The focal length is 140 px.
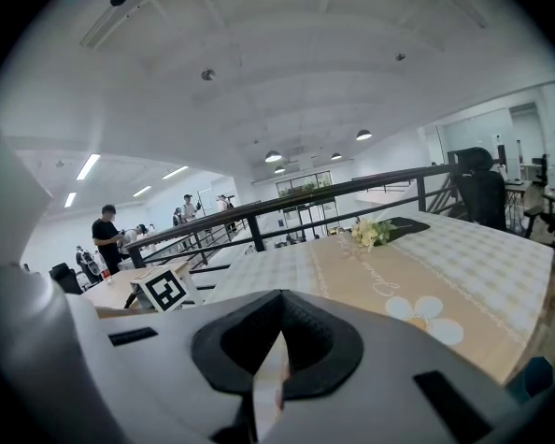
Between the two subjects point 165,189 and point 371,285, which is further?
point 165,189

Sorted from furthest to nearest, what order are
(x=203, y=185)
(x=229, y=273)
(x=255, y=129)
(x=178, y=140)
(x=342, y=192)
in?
(x=203, y=185), (x=255, y=129), (x=178, y=140), (x=342, y=192), (x=229, y=273)

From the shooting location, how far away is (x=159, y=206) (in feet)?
16.620

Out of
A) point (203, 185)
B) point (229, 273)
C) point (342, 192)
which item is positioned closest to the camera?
point (229, 273)

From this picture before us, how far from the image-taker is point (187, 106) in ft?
7.496

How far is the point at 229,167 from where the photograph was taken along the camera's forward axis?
4559 mm

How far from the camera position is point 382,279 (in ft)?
1.059

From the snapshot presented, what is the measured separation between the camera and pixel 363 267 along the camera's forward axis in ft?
1.334

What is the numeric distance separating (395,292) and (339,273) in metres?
0.181

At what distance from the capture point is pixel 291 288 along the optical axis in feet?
1.378

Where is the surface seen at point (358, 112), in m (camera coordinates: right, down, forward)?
(2.927, -4.014, 3.930)

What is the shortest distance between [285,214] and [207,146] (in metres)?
5.154

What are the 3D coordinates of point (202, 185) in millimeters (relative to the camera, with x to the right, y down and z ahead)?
(-2867, -1383, 4941)

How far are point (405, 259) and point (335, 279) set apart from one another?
252 millimetres

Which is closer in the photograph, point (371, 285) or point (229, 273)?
point (371, 285)

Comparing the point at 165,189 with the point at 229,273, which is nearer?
the point at 229,273

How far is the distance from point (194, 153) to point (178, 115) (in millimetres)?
903

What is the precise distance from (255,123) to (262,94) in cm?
122.2

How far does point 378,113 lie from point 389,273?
20.137 ft

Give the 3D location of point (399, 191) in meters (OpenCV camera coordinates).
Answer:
(4.500, -1.145, 4.148)

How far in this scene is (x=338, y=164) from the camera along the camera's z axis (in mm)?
6360

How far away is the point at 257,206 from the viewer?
3.140 ft

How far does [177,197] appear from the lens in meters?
4.995
